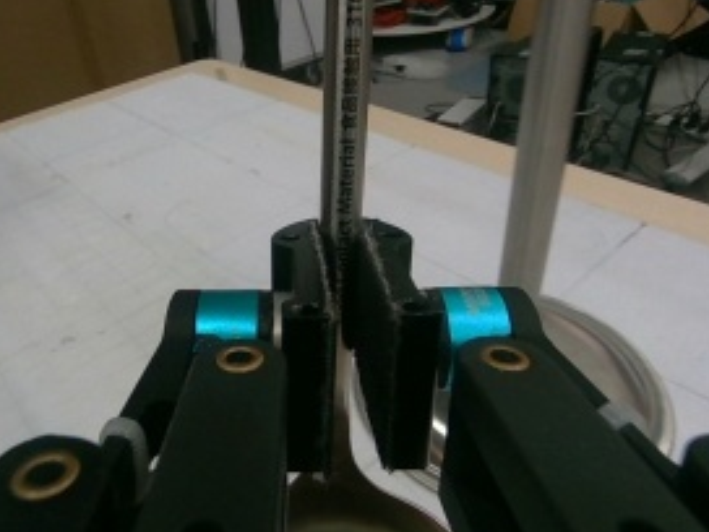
Compute the depth of the shaft located at (334, 131) in camera coordinates. Answer in cm. Round it.
9
Pixel (139, 136) — depth, in cm? Round it.
58
Please report the distance between the lens and pixel (376, 194). Answer in cm. Round it.
46
Give the depth of pixel (264, 14) relative to the camera. Answer in cm. Round it.
151
Give an estimate of the distance between pixel (264, 14) and the shaft located at (334, 131). Answer in cm. Round it.
158
